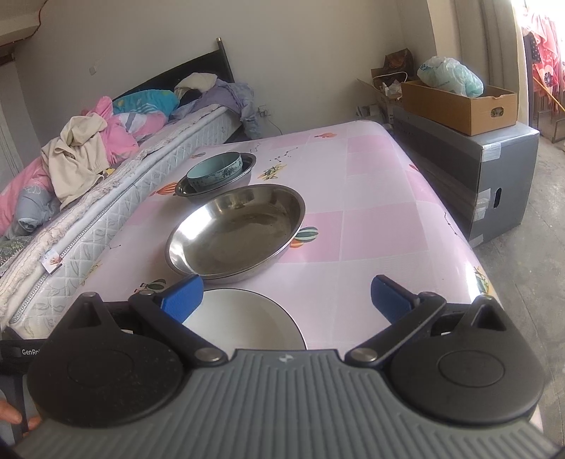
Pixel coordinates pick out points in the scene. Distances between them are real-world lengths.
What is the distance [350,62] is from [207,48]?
1.10m

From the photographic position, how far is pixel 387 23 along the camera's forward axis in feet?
4.58

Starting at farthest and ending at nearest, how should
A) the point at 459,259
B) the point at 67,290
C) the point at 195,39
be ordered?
the point at 195,39
the point at 67,290
the point at 459,259

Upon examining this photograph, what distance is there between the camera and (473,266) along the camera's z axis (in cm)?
23.0

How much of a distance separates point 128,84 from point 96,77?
1.571ft

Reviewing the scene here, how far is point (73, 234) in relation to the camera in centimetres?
59.8

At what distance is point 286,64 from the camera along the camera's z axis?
1734mm

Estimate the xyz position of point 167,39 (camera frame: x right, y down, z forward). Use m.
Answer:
(-0.991, -1.478, 1.677)

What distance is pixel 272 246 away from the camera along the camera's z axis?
13.36 inches

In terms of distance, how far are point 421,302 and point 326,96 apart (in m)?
2.00

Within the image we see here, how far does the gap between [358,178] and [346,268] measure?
0.20 meters

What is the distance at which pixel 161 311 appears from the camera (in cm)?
7.5

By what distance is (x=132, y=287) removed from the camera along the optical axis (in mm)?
342

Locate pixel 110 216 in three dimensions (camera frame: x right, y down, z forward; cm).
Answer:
(-59.3, 0.0, 75.3)

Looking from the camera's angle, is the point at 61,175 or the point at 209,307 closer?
the point at 209,307

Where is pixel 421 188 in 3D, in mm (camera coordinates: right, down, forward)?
(208, -43, 369)

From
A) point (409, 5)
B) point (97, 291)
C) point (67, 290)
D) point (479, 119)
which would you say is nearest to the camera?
point (97, 291)

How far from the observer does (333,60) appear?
1659 millimetres

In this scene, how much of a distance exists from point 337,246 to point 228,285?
0.14 m

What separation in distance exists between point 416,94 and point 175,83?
6.091 ft

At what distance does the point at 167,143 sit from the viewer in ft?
3.53

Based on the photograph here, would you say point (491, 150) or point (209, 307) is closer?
point (209, 307)

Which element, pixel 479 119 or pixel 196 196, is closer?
pixel 196 196
